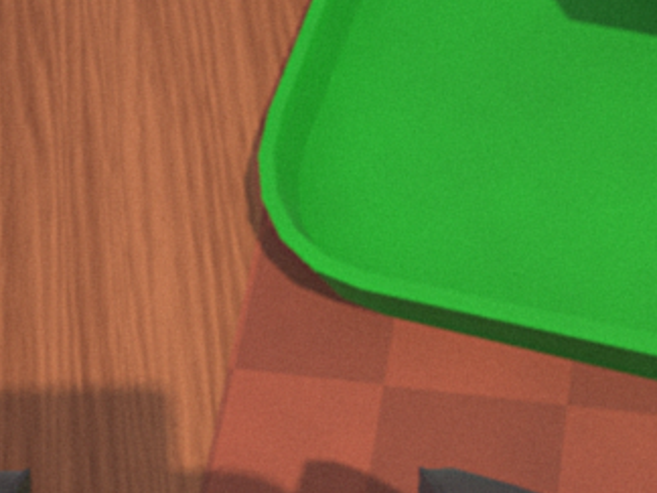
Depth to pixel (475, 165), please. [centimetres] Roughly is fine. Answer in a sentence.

Pixel (475, 165) is at a depth of 24 centimetres.

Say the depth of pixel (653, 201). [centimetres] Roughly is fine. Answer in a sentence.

The camera is separated from pixel (653, 201) by 22 centimetres.

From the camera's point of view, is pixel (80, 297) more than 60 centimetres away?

no

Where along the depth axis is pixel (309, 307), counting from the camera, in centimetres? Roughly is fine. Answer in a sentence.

The camera sees pixel (309, 307) at a depth of 24 centimetres.

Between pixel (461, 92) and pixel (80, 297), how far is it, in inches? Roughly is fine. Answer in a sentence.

A straight line from pixel (80, 297) to pixel (461, 92) would be 5 inches long.

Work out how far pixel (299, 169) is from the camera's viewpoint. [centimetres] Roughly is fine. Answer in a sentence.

Measured from the camera, pixel (299, 169) is 26 centimetres away.

